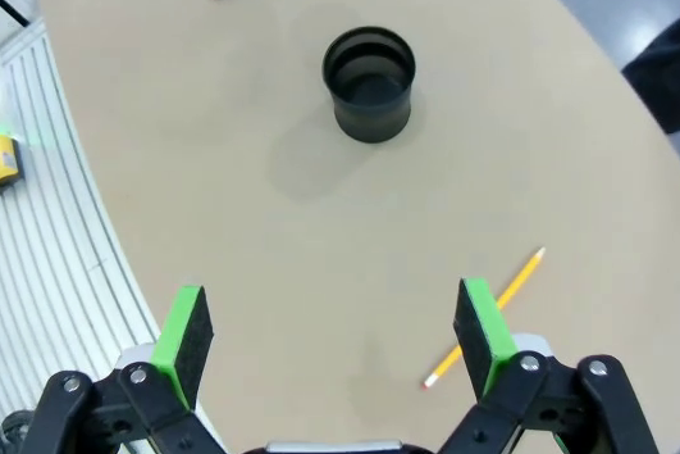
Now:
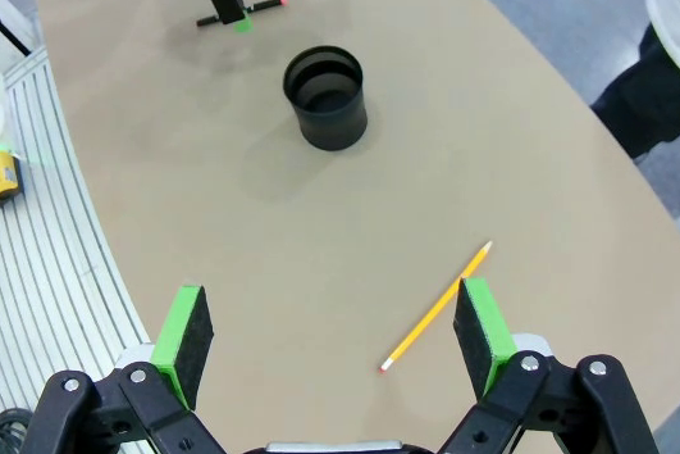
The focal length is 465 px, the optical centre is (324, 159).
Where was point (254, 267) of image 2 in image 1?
[286, 273]
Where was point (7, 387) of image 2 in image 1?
[13, 387]
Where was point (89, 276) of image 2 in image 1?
[97, 271]
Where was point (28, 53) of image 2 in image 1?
[27, 24]
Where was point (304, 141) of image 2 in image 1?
[340, 131]
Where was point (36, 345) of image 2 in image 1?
[43, 344]
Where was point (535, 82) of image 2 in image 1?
[589, 71]
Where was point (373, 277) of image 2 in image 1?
[418, 285]
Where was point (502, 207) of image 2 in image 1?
[555, 208]
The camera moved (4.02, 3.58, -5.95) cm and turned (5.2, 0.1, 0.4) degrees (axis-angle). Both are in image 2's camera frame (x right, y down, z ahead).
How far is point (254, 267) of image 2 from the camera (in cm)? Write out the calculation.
In image 1: (286, 273)
Lens distortion: small
With the camera's turn undone = (286, 273) rotated by (-5.2, -0.1, -0.4) degrees = (285, 319)
Disparity in y = 319 − 267 = 52 px
Pixels from centre = 319 − 159 = 160 px
Depth = (focal length × move down − pixels from centre × move ahead) / disparity = (465 × 3.58 − 160 × (-5.95)) / 52 = (1664.7 − (-952)) / 52 = 2616.7 / 52 = 50.3 cm
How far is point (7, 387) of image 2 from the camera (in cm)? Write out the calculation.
In image 1: (13, 387)
Lens distortion: too large to triangulate
Depth ≈ 61.0 cm
